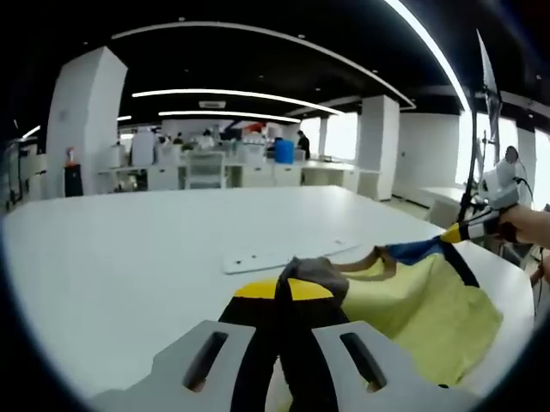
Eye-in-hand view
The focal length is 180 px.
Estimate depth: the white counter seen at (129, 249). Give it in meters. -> 0.28
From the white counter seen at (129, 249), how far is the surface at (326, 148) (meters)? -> 6.16
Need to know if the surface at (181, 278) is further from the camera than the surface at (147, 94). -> no
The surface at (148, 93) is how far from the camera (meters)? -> 3.09
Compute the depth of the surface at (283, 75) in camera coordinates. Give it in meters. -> 3.25
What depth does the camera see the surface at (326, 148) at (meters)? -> 5.84
